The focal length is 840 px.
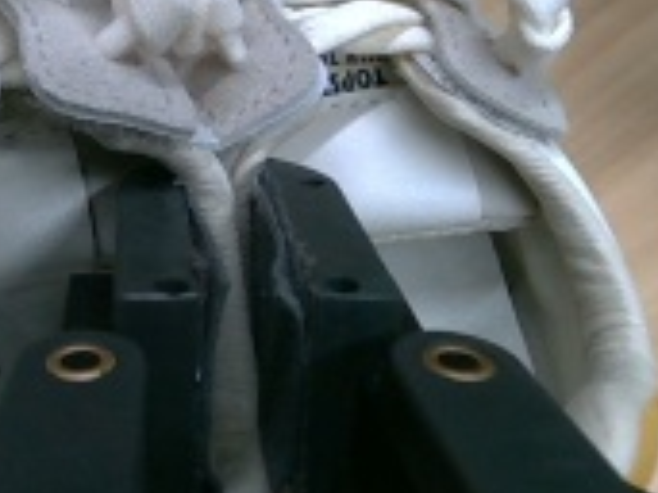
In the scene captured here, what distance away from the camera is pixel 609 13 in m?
0.269

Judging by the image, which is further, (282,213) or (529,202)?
(529,202)

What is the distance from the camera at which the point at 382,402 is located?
0.074m

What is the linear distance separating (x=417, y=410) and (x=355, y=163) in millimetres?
50

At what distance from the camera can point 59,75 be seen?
8.6 centimetres

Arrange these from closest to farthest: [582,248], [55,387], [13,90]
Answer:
[55,387] < [13,90] < [582,248]

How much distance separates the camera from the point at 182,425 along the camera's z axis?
0.252 ft

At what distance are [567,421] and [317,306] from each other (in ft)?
0.071

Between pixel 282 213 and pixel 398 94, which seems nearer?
pixel 282 213

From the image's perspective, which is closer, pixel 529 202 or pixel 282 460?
pixel 282 460

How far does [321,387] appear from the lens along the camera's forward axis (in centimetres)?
7.9

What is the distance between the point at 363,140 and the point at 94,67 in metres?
0.040

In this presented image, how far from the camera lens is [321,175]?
0.328 feet

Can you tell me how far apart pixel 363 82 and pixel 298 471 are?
5.7 cm

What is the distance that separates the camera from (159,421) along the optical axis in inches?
2.98

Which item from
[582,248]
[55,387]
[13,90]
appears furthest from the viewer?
[582,248]

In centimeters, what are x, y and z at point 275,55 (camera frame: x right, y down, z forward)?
(-0.7, -2.3, 10.2)

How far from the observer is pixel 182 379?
0.076m

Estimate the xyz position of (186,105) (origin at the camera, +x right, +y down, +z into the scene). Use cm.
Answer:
(-1.6, -1.6, 9.3)

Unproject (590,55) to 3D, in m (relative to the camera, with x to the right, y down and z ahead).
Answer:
(0.073, -0.056, 0.259)

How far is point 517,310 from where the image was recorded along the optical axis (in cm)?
13.8

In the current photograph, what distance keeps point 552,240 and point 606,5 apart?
168 millimetres
